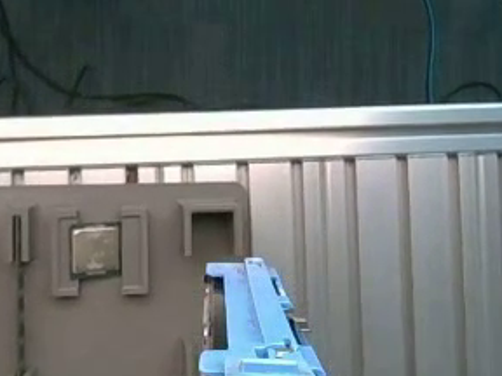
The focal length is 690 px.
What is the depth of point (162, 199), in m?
0.483
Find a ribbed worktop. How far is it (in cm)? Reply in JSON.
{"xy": [499, 293], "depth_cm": 51.9}
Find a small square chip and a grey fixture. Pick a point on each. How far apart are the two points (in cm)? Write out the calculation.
Small square chip: at (94, 251), depth: about 47.1 cm
Grey fixture: at (4, 293), depth: about 46.7 cm
Difference across the image: about 6.7 cm
Depth difference = 47.1 - 46.7 = 0.4 cm
Total distance = sqrt(difference across the image^2 + depth difference^2) = sqrt(6.7^2 + 0.4^2) = 6.7 cm
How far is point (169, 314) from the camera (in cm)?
48.0
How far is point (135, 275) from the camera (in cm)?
47.2
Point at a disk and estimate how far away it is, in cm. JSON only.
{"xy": [262, 354], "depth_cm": 13.3}
